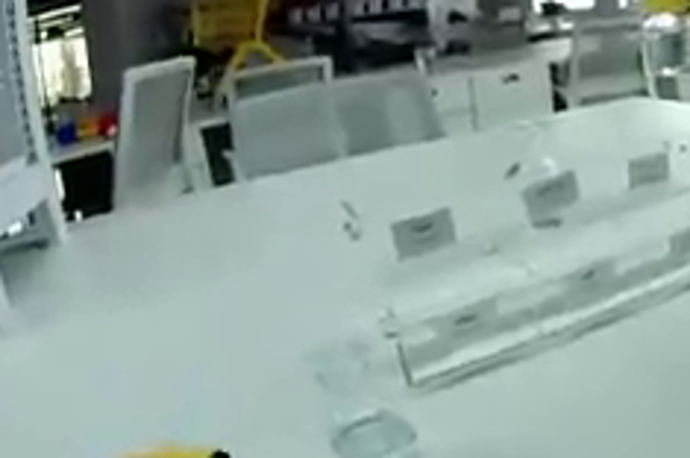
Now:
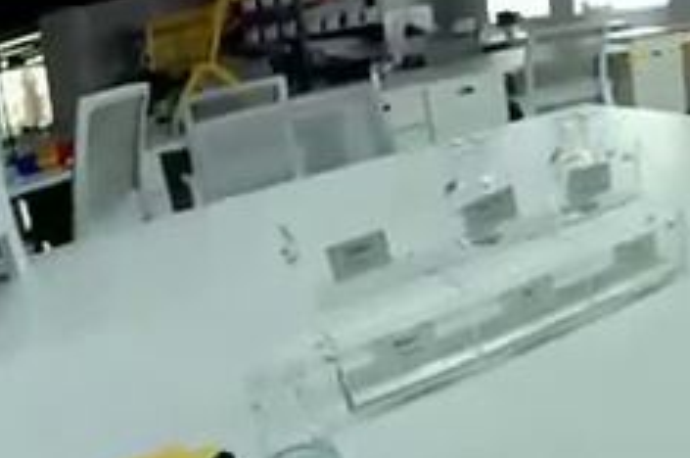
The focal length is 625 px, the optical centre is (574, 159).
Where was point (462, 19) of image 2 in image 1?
[507, 7]
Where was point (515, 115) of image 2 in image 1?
[559, 105]
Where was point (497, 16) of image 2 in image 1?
[542, 6]
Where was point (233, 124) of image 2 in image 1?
[276, 102]
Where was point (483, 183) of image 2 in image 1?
[545, 167]
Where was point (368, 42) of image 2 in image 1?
[411, 27]
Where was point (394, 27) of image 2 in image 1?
[438, 13]
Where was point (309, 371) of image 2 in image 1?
[373, 345]
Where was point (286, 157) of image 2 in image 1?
[329, 136]
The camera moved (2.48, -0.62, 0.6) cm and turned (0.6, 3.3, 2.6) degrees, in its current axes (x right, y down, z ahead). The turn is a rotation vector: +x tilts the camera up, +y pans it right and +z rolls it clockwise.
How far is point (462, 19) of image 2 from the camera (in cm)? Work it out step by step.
In image 1: (507, 7)
Lens distortion: small
Without the rotation = (507, 7) rotated by (-0.6, -3.3, -2.6) degrees = (464, 17)
Disparity in x = 464 - 462 = 2 px, too small to triangulate
Depth: about 594.8 cm
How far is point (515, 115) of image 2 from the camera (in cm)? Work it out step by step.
In image 1: (559, 105)
Lens distortion: small
Without the rotation = (559, 105) rotated by (-0.6, -3.3, -2.6) degrees = (521, 113)
Disparity in x = 521 - 515 = 6 px, too small to triangulate
Depth: about 313.9 cm
